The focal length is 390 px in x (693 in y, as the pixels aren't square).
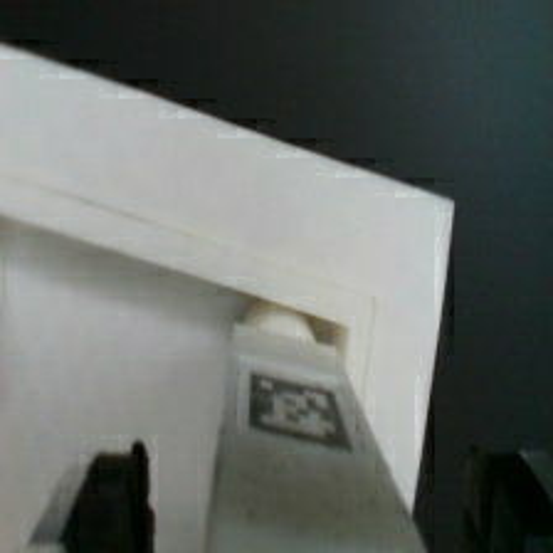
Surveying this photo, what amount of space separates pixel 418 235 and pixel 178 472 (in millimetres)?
100

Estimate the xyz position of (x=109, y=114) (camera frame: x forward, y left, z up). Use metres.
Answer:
(0.113, 0.049, 0.026)

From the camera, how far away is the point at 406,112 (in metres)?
0.14

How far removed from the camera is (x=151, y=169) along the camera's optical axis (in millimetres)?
114

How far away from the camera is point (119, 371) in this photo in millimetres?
146

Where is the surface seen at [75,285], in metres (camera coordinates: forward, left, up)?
(0.143, 0.075, -0.003)

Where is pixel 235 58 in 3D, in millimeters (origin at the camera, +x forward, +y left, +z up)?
(140, 16, 43)

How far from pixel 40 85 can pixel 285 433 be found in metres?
0.09

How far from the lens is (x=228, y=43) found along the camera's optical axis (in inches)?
5.50

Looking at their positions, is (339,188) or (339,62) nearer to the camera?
(339,188)

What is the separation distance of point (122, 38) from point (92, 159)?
1.46 inches

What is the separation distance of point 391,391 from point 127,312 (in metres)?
0.10

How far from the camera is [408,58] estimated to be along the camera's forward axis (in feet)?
0.47

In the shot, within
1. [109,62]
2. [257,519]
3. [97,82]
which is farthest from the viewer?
[109,62]

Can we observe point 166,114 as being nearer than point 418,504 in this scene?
Yes

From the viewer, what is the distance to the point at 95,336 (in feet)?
0.47

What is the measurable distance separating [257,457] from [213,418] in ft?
0.28

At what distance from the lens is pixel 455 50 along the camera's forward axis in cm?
14.3

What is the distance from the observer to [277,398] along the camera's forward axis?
8.8 cm

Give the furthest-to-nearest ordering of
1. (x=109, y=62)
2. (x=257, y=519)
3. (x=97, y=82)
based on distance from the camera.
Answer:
(x=109, y=62)
(x=97, y=82)
(x=257, y=519)

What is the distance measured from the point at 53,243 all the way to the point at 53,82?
4.2 centimetres

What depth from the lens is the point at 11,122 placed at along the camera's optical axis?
11.2cm

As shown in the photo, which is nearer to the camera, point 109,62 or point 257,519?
point 257,519
